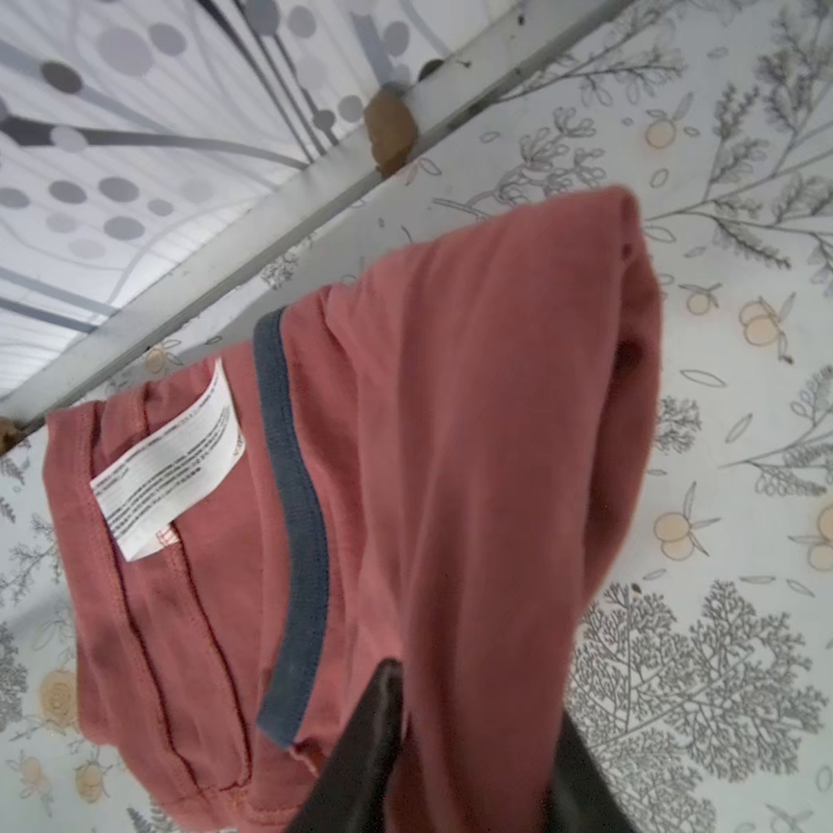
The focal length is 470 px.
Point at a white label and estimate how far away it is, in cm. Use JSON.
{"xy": [160, 478], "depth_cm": 19.3}
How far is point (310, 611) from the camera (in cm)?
16.9
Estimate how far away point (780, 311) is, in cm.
14.7
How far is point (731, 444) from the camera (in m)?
0.150
